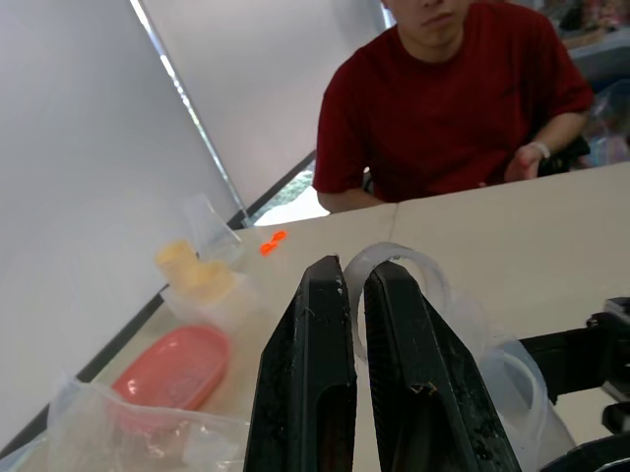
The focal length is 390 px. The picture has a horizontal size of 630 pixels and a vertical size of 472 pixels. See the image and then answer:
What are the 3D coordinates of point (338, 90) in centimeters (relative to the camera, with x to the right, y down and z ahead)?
(5.3, -32.5, 85.0)

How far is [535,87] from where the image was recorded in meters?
0.843

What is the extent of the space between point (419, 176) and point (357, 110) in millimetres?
209

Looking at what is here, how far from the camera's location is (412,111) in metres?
0.832

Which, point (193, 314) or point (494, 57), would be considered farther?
point (494, 57)

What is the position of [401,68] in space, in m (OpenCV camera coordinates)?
(0.183, -0.358, 0.809)

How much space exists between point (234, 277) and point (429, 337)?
0.476m

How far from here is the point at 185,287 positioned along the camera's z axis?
524 millimetres

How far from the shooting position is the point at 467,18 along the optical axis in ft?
2.565

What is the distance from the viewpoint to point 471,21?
0.784 meters

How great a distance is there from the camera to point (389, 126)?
0.850m

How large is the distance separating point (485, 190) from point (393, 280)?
0.625 m

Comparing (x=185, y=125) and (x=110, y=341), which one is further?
(x=185, y=125)

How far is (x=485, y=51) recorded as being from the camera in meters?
0.794

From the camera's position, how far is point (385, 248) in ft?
0.337

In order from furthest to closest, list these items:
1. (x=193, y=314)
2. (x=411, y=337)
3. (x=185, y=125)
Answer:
1. (x=185, y=125)
2. (x=193, y=314)
3. (x=411, y=337)

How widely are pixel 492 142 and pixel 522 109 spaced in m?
0.102

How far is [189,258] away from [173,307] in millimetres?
79

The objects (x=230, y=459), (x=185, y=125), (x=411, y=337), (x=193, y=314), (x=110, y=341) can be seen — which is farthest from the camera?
(x=185, y=125)

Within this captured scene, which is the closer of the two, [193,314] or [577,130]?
[193,314]

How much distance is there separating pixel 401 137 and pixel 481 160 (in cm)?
19.4

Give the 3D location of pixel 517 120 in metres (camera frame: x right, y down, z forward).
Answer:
(0.447, -0.260, 0.843)

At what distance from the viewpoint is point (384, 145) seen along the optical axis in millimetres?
872
